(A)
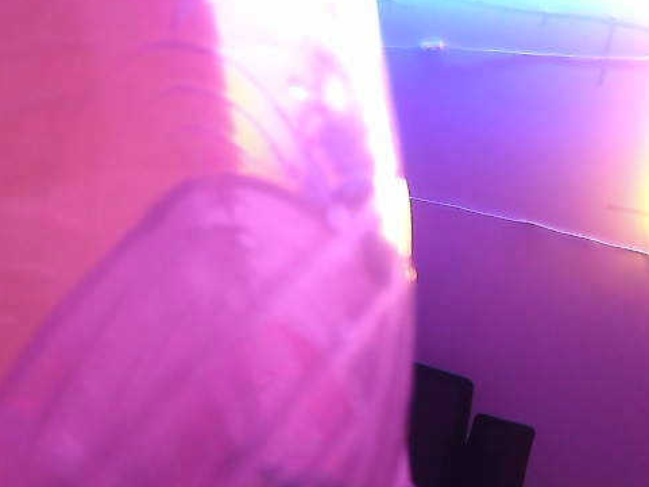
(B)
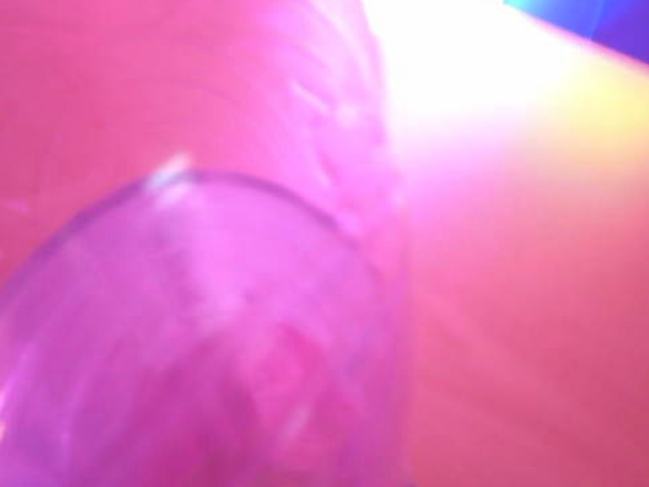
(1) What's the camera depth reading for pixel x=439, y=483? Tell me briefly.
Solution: Its depth is about 0.9ft.
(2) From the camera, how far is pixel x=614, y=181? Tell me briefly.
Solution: Roughly 1.4ft from the viewpoint.
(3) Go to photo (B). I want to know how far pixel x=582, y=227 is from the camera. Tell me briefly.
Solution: It's about 1.3ft away.
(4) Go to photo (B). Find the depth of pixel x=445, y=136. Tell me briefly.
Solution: Somewhere near 1.4ft.
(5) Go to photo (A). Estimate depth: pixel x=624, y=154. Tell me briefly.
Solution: Somewhere near 5.3ft.
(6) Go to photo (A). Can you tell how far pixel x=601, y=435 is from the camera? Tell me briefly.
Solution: About 5.7ft from the camera.
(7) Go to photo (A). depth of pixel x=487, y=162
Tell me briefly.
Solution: Somewhere near 5.6ft.
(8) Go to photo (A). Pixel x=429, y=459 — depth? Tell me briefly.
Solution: I'd say 5.4ft.
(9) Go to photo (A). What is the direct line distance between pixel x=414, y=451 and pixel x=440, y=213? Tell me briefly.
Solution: ~2.1ft
